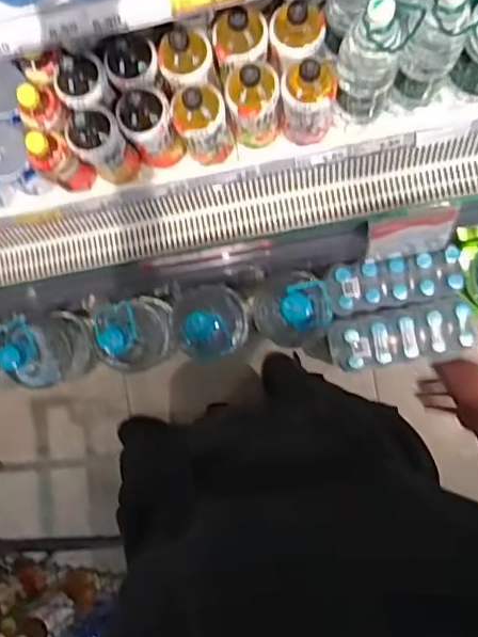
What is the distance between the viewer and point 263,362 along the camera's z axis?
1530mm

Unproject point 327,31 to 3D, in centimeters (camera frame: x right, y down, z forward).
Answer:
(13.5, -44.1, 94.4)

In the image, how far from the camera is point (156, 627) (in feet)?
1.683

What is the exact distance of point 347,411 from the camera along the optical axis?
61.8 cm

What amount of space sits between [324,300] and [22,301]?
0.757m

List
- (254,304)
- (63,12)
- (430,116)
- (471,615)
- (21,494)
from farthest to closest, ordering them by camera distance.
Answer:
1. (21,494)
2. (254,304)
3. (430,116)
4. (63,12)
5. (471,615)

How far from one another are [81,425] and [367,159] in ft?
3.182

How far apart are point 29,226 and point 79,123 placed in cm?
35.8

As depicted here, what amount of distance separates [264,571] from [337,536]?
0.073 meters

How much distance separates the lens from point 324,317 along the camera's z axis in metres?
1.282

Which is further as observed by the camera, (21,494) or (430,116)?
(21,494)

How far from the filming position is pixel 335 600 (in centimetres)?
52.8

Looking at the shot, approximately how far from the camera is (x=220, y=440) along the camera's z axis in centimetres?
55.5

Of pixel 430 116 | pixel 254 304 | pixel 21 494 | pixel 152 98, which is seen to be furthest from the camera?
pixel 21 494

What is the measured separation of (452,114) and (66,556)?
1127 mm

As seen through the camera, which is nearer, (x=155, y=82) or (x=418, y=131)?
(x=155, y=82)

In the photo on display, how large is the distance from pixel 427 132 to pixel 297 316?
408 millimetres

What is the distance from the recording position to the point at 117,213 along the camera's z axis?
1178mm

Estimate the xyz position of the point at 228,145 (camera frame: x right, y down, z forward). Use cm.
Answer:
(-1.8, -30.8, 108.3)

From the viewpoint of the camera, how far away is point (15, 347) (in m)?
1.263

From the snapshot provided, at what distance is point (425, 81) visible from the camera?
0.968 metres

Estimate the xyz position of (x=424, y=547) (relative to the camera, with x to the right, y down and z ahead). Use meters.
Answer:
(0.153, 0.190, 0.508)

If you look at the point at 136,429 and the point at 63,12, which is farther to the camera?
the point at 136,429
